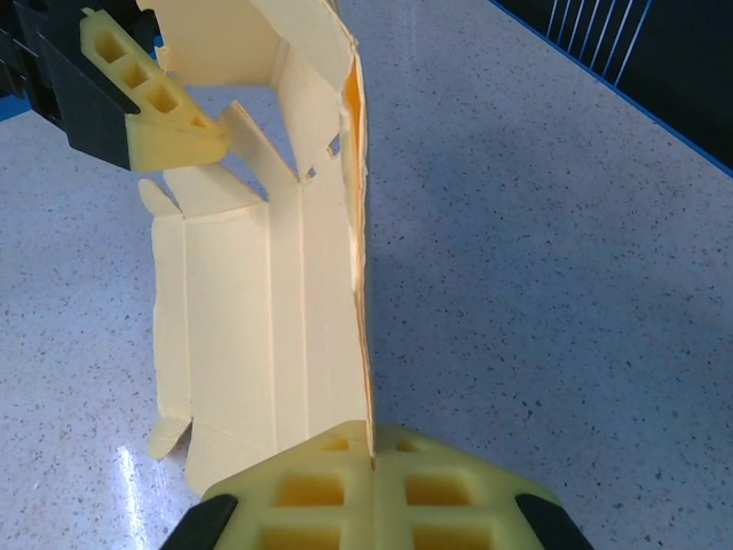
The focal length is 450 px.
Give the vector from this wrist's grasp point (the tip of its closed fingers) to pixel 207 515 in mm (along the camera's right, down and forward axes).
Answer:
(-23, -3, -34)

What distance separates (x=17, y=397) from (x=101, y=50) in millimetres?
327

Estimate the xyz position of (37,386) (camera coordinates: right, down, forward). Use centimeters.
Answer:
(-27.0, 8.7, 36.2)

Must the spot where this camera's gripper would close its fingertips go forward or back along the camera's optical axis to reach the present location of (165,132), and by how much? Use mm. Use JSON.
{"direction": "forward", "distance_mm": 75}

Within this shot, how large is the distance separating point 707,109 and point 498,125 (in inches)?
6.94

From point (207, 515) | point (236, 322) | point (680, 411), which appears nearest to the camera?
point (207, 515)

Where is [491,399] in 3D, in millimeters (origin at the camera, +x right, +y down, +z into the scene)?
(85, 82, 308)

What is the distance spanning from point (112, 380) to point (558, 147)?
0.44 m

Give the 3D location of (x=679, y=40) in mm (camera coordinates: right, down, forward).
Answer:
(270, -207, 385)

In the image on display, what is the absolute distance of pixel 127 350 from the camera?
0.37m

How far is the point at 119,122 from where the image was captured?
0.16 meters

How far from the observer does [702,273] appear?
0.33 metres

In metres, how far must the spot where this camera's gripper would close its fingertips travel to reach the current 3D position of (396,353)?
0.24

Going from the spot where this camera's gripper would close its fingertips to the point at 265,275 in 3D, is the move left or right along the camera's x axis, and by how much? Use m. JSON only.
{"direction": "left", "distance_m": 0.052}

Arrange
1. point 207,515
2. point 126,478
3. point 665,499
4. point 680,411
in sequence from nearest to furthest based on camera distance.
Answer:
point 207,515
point 665,499
point 680,411
point 126,478

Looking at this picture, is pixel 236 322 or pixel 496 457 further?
pixel 496 457

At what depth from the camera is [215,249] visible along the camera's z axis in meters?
0.25

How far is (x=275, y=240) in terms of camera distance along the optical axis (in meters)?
0.22

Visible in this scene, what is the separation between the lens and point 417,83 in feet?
1.62

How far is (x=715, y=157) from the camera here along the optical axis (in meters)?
0.39

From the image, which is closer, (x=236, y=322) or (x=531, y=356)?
(x=236, y=322)

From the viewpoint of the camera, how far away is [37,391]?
36.0 cm

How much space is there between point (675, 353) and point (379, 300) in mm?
212

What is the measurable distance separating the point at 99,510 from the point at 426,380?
24.4 cm

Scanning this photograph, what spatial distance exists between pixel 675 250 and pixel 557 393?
0.16 metres

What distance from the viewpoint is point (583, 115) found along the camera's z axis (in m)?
0.43

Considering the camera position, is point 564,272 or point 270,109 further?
point 270,109
